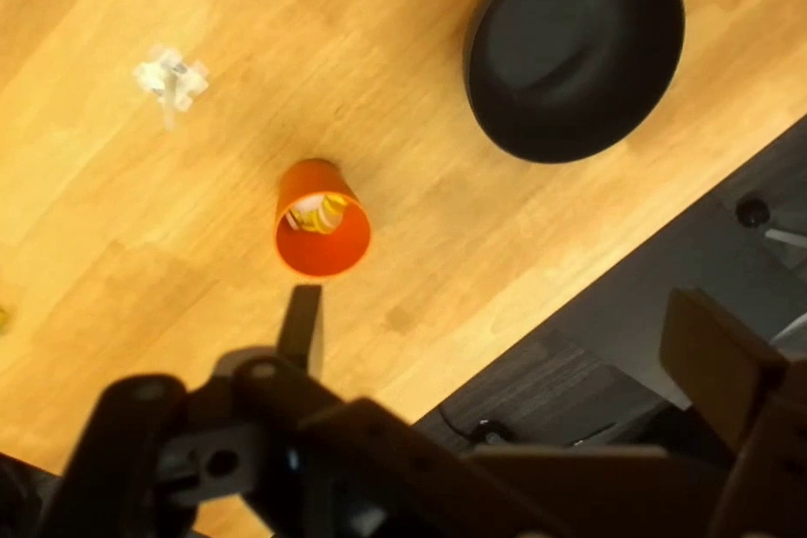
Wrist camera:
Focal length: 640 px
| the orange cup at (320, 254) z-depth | 52 cm. |
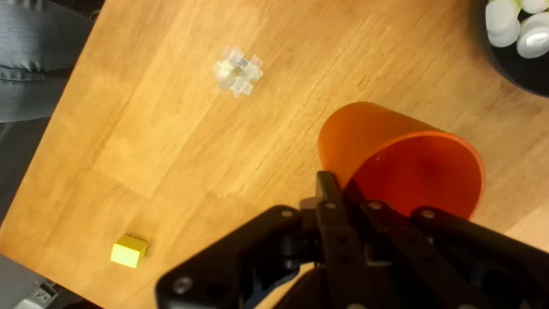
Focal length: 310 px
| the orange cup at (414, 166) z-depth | 20 cm. |
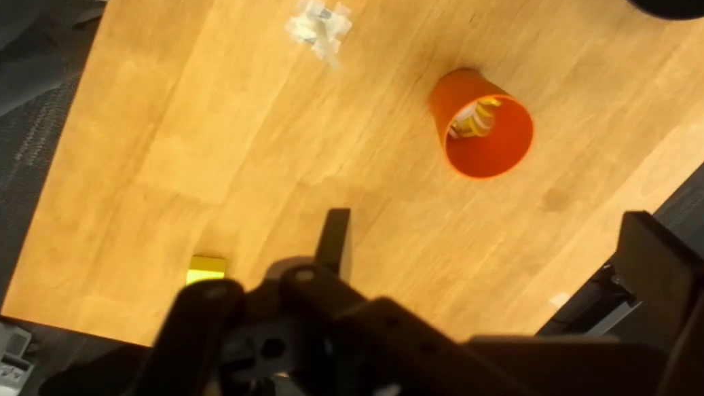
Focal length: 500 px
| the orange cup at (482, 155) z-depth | 44 cm. |
